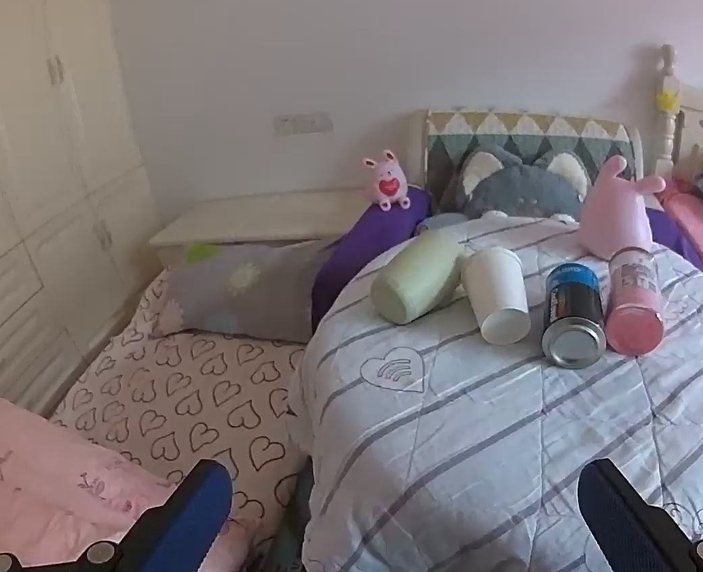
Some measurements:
Input: Determine whether point column 308, row 34 is positioned at a distance of less than 60 cm from the camera.
Output: No
Input: How far from the camera would you say point column 373, row 499 is?
Output: 32.4 cm
Input: How far does the striped white quilted cloth located at column 514, row 438 lie from the point of view of this shot?
Output: 31.4 cm
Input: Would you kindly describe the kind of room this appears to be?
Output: It appears to be a bedroom with pale walls and built-in cabinets.
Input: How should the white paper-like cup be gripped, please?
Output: Please grip it gently around its sides so that it isn't crushed.
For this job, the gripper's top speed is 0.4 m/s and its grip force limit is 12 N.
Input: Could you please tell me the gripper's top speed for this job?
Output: 0.4 m/s
Input: Depth of point column 385, row 17 from the viewer?
Output: 125.9 cm
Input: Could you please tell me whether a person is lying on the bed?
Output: No, nobody is there.
